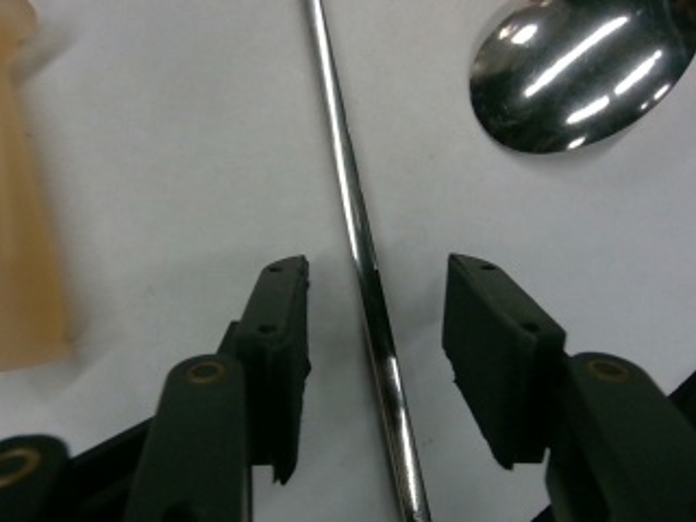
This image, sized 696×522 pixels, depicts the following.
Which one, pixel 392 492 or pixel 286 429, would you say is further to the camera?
pixel 392 492

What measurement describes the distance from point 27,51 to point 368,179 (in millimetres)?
85

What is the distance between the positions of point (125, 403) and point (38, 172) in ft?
0.191

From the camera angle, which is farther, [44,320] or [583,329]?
[583,329]

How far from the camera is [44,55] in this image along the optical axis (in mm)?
108

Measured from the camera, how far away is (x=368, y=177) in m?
0.116

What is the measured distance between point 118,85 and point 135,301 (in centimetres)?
5.1

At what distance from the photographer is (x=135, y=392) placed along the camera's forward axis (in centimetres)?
11.2

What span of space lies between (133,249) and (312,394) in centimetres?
5.6

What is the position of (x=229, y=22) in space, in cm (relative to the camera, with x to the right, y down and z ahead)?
(-2.8, -5.7, 11.2)

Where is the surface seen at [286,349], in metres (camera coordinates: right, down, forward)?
(-0.009, 0.013, 0.068)

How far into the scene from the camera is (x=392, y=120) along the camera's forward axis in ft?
0.382

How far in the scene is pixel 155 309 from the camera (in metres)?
0.112

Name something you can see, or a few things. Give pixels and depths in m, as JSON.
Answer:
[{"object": "steel spoon", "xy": [575, 75], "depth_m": 0.111}, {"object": "metal rod", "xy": [370, 288], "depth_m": 0.116}]

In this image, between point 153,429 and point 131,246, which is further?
point 131,246

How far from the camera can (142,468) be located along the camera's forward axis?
49 mm

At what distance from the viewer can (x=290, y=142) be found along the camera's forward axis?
0.374 ft

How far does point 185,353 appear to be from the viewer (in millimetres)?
113
